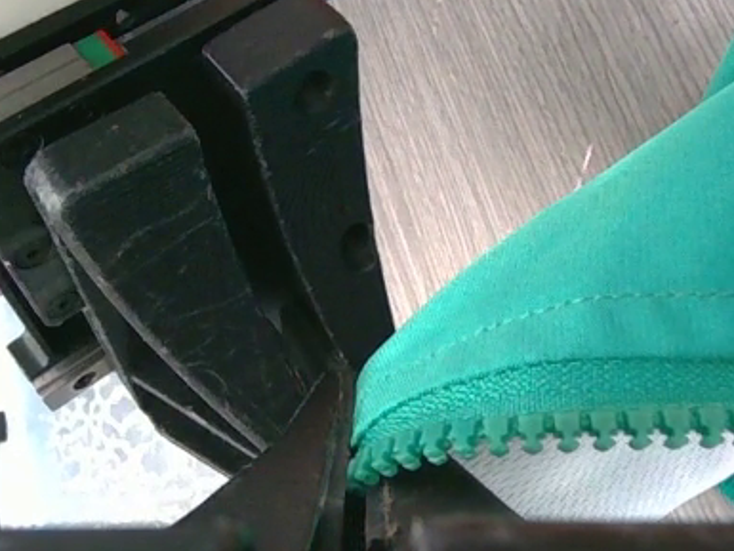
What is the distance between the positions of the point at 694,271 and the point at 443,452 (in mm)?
42

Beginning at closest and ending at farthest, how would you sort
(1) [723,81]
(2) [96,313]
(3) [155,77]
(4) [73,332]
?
(3) [155,77]
(2) [96,313]
(4) [73,332]
(1) [723,81]

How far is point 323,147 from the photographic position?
0.438 feet

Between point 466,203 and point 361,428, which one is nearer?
point 361,428

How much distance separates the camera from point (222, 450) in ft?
0.60

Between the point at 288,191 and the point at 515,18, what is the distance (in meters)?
0.20

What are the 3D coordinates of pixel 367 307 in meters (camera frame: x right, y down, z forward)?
(0.000, 0.006, 0.153)

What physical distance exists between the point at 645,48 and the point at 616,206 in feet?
0.55

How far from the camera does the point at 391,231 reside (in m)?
0.36

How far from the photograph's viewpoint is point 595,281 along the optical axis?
4.22 inches

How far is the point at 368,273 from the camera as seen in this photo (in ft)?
0.50

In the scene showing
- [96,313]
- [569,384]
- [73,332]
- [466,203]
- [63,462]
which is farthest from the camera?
[63,462]

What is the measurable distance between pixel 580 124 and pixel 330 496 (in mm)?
222

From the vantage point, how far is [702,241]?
11.0 centimetres

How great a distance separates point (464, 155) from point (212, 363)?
207mm

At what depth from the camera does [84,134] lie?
0.11 meters

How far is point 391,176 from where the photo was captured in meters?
0.36

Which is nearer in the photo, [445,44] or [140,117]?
[140,117]

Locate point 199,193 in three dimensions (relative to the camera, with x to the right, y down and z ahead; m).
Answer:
(-0.025, -0.012, 0.121)

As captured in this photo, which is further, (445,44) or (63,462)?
(63,462)

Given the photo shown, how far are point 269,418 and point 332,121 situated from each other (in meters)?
0.05

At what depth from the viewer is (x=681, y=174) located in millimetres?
119

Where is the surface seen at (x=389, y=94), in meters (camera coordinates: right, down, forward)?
(0.010, -0.078, 0.356)
